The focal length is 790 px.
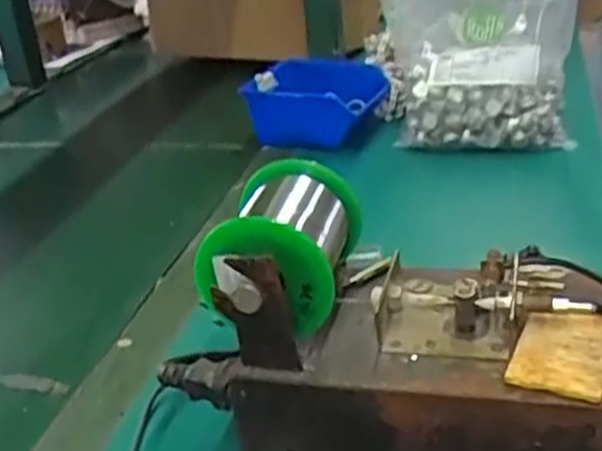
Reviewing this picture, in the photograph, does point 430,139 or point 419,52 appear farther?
point 419,52

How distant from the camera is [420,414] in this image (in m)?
0.363

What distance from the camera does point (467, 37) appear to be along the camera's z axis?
2.602 feet

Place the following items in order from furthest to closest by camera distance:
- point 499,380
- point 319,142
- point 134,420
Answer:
point 319,142, point 134,420, point 499,380

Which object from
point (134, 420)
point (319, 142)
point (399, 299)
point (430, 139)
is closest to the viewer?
point (399, 299)

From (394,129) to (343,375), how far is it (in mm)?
457

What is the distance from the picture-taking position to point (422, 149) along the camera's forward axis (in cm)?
77.9

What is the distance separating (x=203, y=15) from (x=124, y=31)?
284mm

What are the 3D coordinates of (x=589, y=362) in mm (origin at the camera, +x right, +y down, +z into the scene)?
(129, 62, 351)

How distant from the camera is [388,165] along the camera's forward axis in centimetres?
81.1

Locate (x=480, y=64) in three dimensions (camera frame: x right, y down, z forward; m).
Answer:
(0.195, -0.175, 0.852)

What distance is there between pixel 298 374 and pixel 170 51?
932 millimetres

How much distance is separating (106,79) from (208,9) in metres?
0.327

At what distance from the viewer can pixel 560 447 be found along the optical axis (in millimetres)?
348

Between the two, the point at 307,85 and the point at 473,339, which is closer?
the point at 473,339

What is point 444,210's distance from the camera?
0.836 metres

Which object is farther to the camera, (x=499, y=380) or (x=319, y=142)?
(x=319, y=142)

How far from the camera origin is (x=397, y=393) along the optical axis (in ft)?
1.187

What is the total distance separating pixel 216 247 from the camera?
0.382m

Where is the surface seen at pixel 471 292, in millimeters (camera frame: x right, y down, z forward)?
(83, 33, 381)

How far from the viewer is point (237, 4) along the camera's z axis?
107.5 centimetres

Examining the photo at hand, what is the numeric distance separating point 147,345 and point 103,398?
55mm

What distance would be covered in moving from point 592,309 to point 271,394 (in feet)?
0.525
